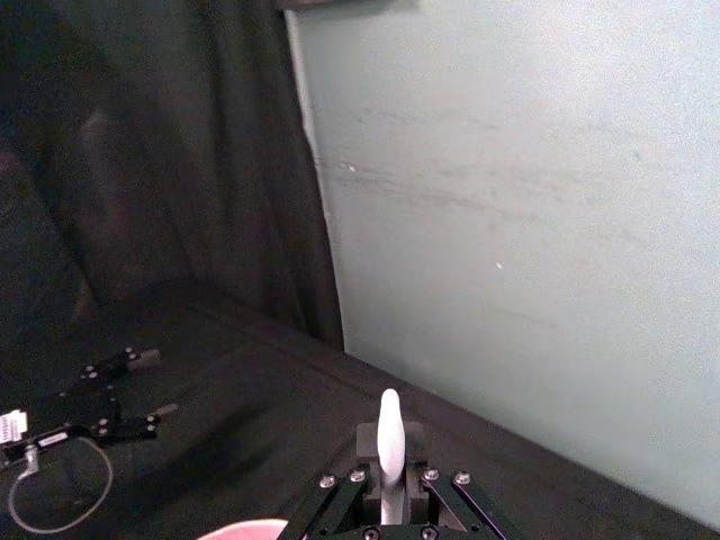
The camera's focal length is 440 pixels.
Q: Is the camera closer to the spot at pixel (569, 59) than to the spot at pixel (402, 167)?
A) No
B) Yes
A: B)
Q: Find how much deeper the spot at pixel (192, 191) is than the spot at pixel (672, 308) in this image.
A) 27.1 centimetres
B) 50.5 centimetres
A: A)
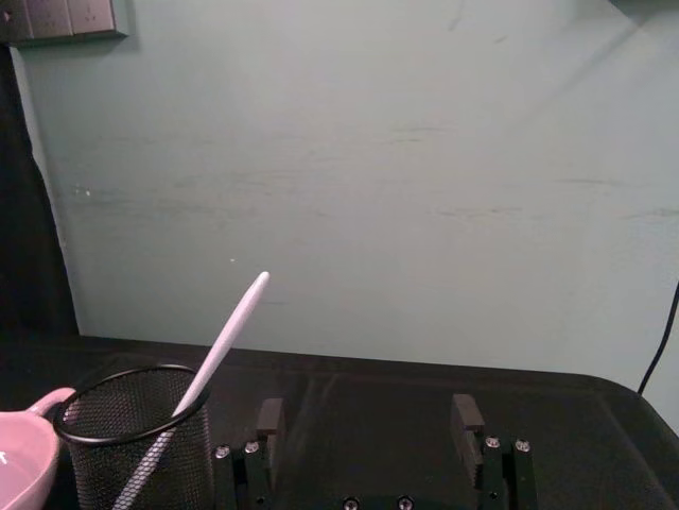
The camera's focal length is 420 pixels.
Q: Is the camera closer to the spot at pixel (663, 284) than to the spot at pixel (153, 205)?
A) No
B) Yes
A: B)
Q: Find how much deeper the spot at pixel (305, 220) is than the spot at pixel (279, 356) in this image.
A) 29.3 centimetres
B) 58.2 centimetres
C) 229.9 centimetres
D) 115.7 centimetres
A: A)
